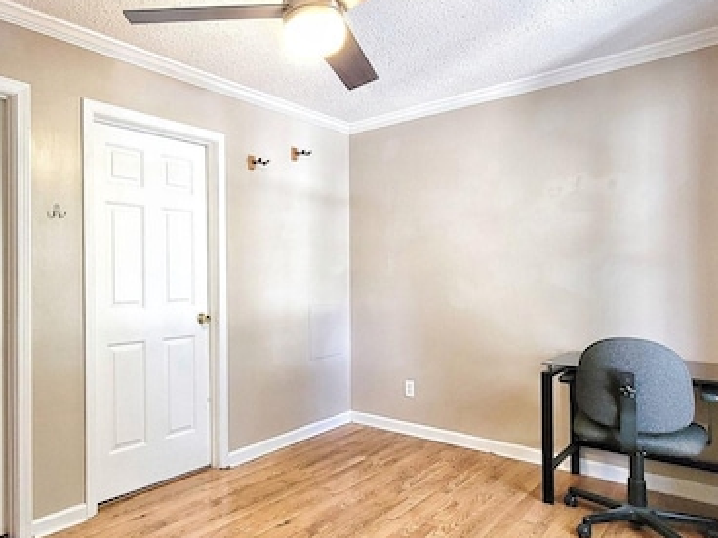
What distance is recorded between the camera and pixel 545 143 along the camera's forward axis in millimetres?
3616

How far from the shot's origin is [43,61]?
231 cm

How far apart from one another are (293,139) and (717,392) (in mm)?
2875

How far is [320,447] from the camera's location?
3757 mm

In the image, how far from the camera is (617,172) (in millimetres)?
3390

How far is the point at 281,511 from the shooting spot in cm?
271

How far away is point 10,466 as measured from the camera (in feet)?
7.20

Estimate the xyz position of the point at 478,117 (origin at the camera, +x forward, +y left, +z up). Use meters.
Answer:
(3.84, -0.79, 1.06)

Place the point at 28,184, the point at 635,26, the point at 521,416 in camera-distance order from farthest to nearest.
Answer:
the point at 521,416, the point at 635,26, the point at 28,184

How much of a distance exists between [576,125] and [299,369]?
246 centimetres

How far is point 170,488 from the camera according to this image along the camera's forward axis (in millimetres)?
2908

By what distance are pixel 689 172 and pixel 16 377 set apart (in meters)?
3.65

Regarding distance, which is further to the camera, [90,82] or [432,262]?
[432,262]

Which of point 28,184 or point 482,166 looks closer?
point 28,184

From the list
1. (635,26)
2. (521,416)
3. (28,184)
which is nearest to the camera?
(28,184)

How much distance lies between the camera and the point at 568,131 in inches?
139

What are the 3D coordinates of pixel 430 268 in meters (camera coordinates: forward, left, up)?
(4.05, -0.48, 0.01)

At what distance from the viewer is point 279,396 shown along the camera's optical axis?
3.72m

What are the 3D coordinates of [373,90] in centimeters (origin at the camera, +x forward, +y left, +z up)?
(360, -6, 121)

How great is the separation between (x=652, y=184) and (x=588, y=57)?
0.83 m

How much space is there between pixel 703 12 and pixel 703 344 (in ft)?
5.56

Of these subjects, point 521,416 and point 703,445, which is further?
point 521,416

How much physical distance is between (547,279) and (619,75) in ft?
4.18
